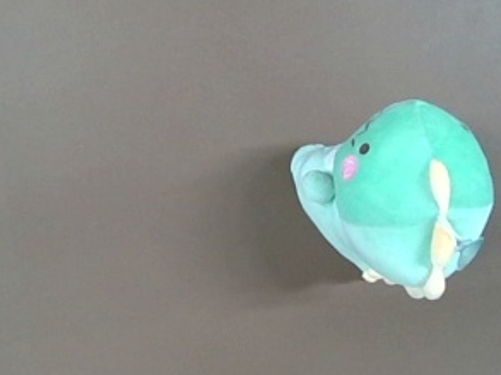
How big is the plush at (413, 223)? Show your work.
Actual span ~ 12.0 cm
Edges: (366, 123), (444, 288)
Span in pixels = sqrt((444 - 366)**2 + (288 - 123)**2) = 183 px
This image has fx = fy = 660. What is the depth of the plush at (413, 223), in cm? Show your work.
Depth = focal length * actual span / span in pixels = 660 * 12.0 / 183 = 43.3 cm
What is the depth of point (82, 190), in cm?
58.2
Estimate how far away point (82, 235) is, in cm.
58.7
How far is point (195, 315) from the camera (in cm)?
60.1
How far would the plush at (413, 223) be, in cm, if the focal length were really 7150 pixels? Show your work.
Depth = focal length * actual span / span in pixels = 7150 * 12.0 / 183 = 468.9 cm
